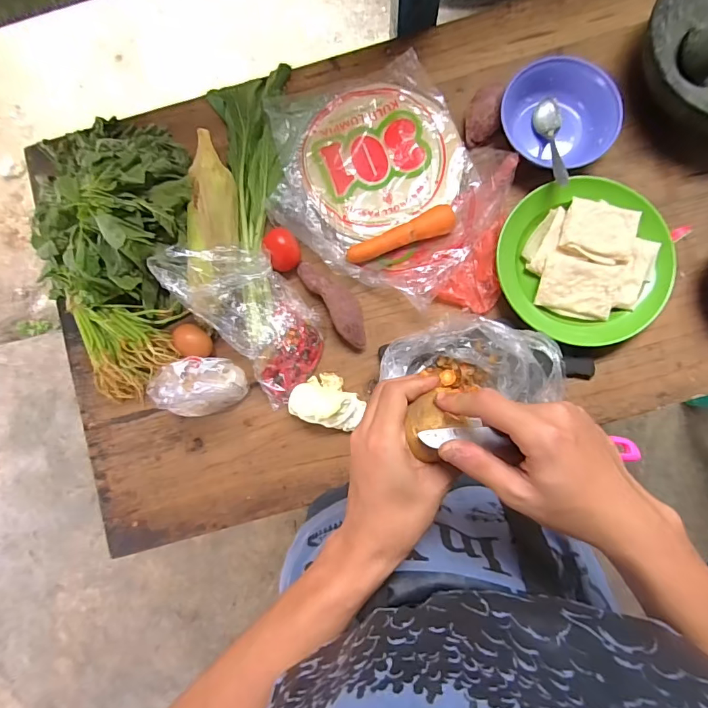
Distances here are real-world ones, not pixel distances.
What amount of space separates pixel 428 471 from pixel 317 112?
55.1 cm

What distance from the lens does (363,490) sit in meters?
0.309

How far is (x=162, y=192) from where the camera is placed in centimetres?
56.7

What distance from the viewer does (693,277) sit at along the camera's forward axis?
0.602 meters

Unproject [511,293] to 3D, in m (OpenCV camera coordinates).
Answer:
(0.200, -0.077, 0.561)

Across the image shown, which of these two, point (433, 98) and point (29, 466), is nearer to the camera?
point (433, 98)

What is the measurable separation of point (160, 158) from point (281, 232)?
17.8 cm

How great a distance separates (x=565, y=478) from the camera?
10.38 inches

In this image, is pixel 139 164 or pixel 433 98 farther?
pixel 433 98

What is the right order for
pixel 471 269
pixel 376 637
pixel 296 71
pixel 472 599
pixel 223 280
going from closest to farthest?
pixel 376 637 → pixel 472 599 → pixel 223 280 → pixel 471 269 → pixel 296 71

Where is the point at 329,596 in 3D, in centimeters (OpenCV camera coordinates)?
(-1.6, 16.3, 29.5)

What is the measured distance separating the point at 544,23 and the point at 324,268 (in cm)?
51.0

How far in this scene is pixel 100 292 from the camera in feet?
1.825

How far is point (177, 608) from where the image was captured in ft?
4.832

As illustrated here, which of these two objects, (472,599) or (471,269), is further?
(471,269)

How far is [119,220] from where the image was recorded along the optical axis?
521 millimetres

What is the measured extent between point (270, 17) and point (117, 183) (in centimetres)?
183.5

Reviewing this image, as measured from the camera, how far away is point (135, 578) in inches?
57.51

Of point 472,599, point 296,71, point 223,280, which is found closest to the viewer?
point 472,599

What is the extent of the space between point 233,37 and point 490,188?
72.79 inches

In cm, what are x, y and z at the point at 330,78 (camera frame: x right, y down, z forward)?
(-3.5, -41.6, 66.4)

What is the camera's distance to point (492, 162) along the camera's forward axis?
613 mm

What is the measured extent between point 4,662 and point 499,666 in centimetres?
201.5
